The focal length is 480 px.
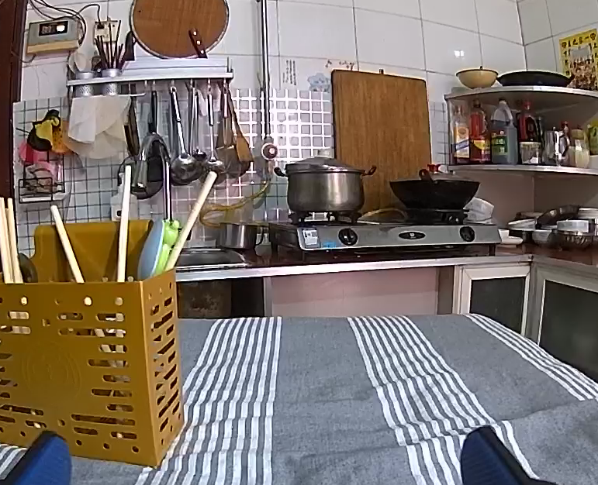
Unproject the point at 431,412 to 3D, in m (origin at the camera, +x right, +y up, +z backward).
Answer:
(0.109, -0.134, -0.355)

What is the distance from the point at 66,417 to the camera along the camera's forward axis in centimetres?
28.9

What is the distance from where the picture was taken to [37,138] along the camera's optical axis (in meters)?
1.34

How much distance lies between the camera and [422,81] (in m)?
1.92

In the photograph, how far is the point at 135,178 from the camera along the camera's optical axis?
62.23 inches

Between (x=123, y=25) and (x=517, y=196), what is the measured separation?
1.86 meters

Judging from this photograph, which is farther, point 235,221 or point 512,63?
point 512,63

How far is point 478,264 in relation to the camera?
1.41 meters

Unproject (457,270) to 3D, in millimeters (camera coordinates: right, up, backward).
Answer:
(477, -78, -1383)

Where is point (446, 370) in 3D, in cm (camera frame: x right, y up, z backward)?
(14.7, -12.3, -44.3)

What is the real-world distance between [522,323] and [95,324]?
150.8 cm

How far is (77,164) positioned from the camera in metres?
1.57

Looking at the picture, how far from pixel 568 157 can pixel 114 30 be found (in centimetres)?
179.0

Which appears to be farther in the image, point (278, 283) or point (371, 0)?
point (371, 0)

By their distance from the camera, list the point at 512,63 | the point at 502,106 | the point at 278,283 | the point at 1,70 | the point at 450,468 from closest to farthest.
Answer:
the point at 450,468 < the point at 278,283 < the point at 1,70 < the point at 502,106 < the point at 512,63

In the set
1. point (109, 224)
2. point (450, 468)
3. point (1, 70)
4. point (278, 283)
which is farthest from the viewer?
point (1, 70)

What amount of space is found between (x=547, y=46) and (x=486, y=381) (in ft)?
7.06

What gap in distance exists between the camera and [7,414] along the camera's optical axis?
0.959 ft

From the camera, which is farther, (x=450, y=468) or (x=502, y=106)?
(x=502, y=106)

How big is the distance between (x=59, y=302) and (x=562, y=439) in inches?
14.34

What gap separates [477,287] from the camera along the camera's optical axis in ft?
4.64

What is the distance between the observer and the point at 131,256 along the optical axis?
0.35 metres

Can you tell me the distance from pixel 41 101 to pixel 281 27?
37.48 inches
